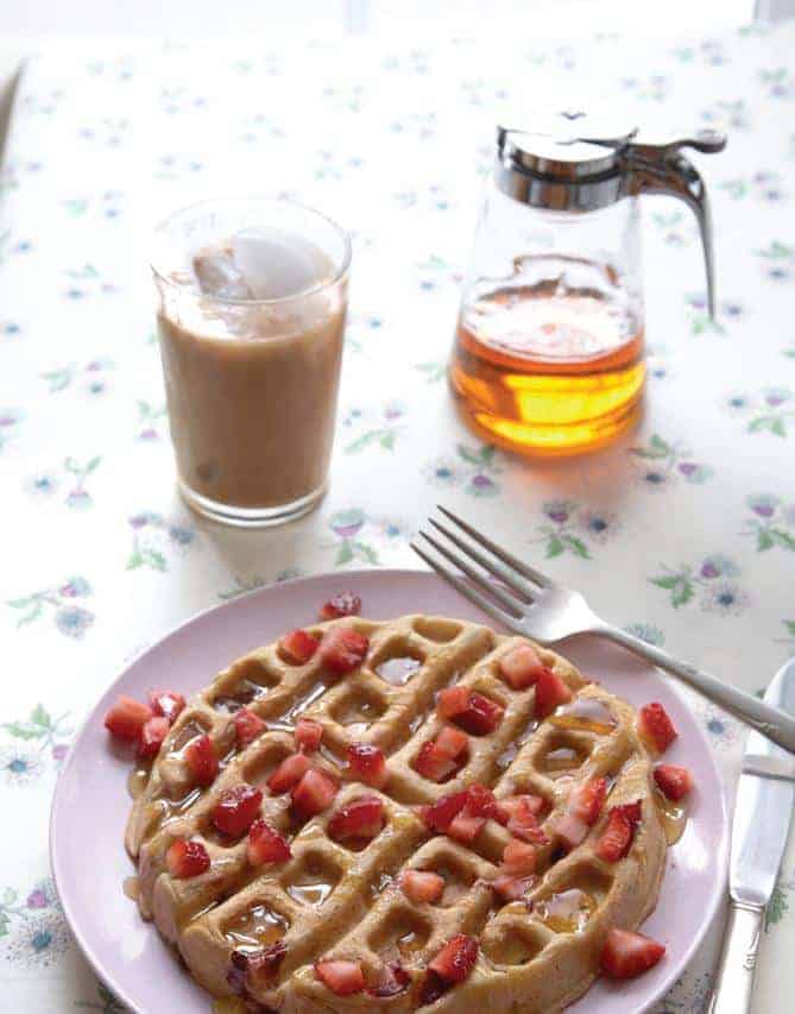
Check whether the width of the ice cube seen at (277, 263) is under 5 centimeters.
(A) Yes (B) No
(A)
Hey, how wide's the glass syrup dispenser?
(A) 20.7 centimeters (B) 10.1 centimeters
(B)
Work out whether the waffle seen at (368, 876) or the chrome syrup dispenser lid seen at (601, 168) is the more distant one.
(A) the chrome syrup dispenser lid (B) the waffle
(A)
